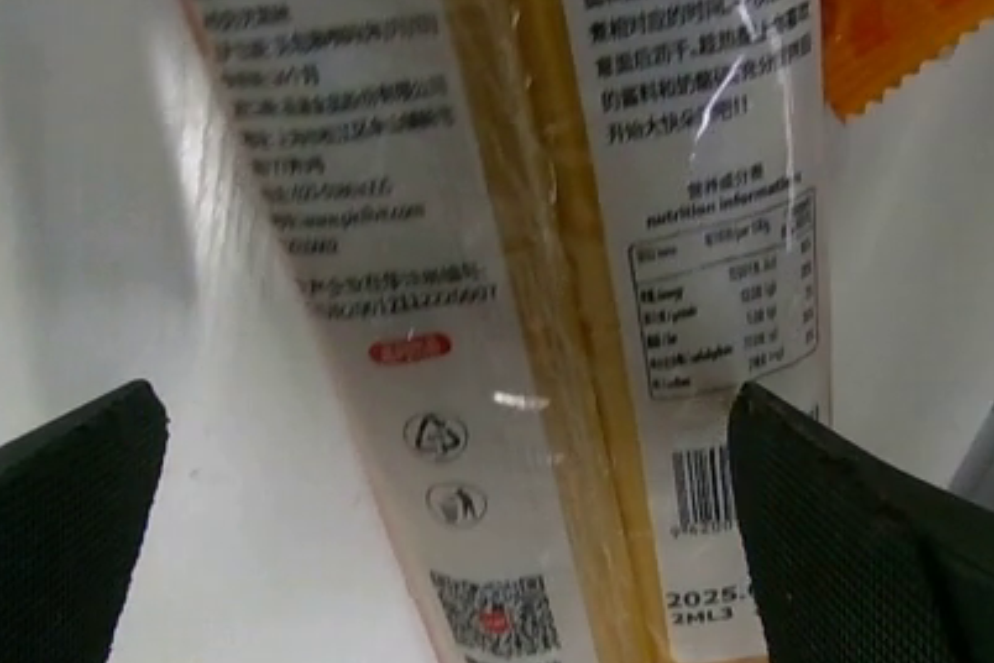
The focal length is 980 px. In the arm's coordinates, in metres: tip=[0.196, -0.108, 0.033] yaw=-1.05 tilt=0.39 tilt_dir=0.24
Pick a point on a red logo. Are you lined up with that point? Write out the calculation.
Red logo: pixel (426, 345)
Spot straight below the gripper: (438, 382)
Gap right in the picture ≈ -0.002 m
Gap up in the picture ≈ 0.007 m
Picture right, in the arm's axes = (cos(yaw), sin(yaw)) = (cos(-1.05), sin(-1.05)) = (0.498, -0.867)
Picture up, in the arm's axes = (-sin(yaw), cos(yaw)) = (0.867, 0.498)
Move = gap right · picture right + gap up · picture up = -0.002 · (0.498, -0.867) + 0.007 · (0.867, 0.498) = (0.005, 0.005) m
Target = tip + move = (0.196, -0.108) + (0.005, 0.005) = (0.201, -0.103) m
Distance to move = √(0.005² + 0.005²) = 0.007 m
Lined up (within 0.02 m)? 0.007 < 0.02, so yes
